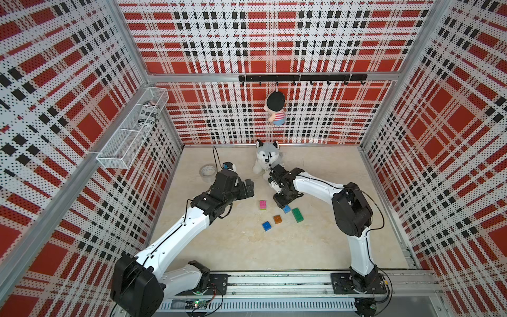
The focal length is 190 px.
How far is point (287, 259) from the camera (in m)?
0.82
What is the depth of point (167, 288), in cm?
47.7
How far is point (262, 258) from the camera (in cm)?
82.3
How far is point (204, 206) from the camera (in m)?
0.55
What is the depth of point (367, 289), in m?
0.69
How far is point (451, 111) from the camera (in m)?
0.69
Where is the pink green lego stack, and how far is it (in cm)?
(263, 205), 94.1 cm
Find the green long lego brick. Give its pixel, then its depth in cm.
(296, 213), 93.0 cm
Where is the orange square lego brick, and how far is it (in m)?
(277, 219), 0.912 m
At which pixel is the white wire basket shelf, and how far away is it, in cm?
(119, 151), 69.6 cm
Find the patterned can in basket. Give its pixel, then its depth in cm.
(149, 111), 78.8 cm
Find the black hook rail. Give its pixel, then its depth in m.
(310, 78), 0.898 m
